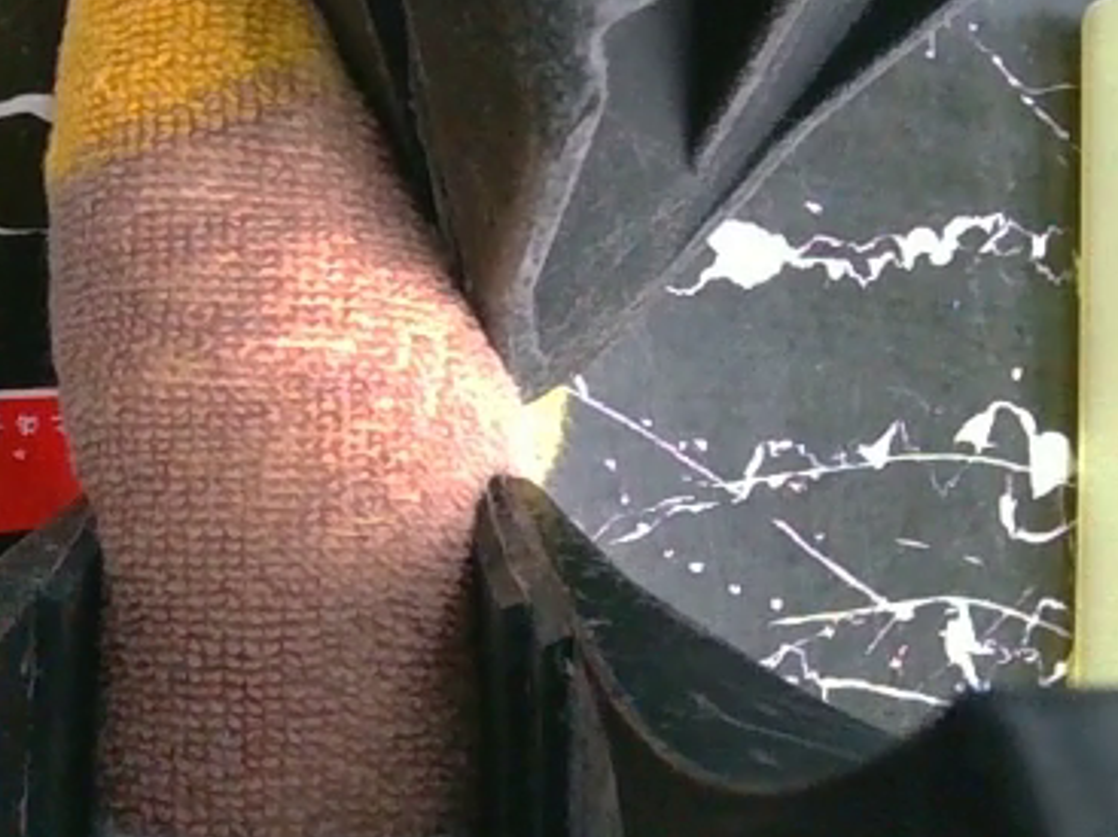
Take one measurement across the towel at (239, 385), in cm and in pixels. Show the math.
Physical span ≈ 4.1 cm
Endpoints: (62, 397), (500, 368)
Apparent span = √((500 − 62)² + (397 − 368)²) = 439 px
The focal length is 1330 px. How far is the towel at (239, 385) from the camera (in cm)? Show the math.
Distance = focal length × physical span ÷ apparent span = 1330 × 4.1 ÷ 439 = 12.4 cm
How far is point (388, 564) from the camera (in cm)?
11.2
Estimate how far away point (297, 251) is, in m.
0.117
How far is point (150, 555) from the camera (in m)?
0.112
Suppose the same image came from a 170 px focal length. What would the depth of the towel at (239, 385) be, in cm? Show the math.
Distance = focal length × physical span ÷ apparent span = 170 × 4.1 ÷ 439 = 1.6 cm
